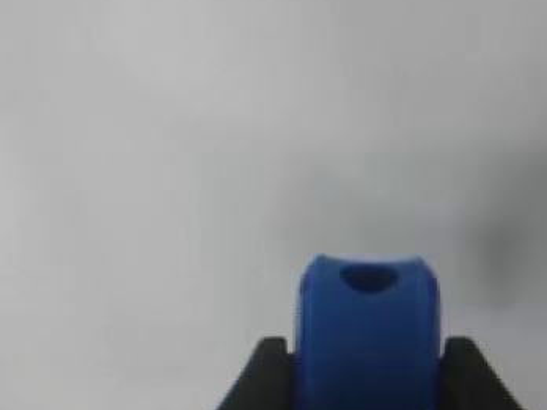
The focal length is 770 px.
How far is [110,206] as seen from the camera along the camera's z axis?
160 millimetres

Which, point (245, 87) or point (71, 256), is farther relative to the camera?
point (71, 256)

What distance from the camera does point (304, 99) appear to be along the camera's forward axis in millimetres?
143

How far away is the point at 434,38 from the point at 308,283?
0.172 ft

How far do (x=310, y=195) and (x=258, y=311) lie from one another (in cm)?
2.9

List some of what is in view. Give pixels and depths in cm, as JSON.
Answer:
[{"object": "blue pencil sharpener", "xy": [360, 300], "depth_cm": 10.5}]

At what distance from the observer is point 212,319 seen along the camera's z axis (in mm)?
166

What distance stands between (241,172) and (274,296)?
0.091 ft

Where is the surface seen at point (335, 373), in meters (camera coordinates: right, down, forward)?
(0.008, 0.022, 0.101)

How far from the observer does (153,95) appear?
0.149m

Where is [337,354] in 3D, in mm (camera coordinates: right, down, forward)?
(8, 20, 102)

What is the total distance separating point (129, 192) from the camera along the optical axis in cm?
15.8

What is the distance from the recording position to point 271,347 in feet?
0.375

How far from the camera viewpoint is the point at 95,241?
16.4 cm

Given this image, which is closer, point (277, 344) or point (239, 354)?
point (277, 344)

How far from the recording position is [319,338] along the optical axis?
10.3 centimetres
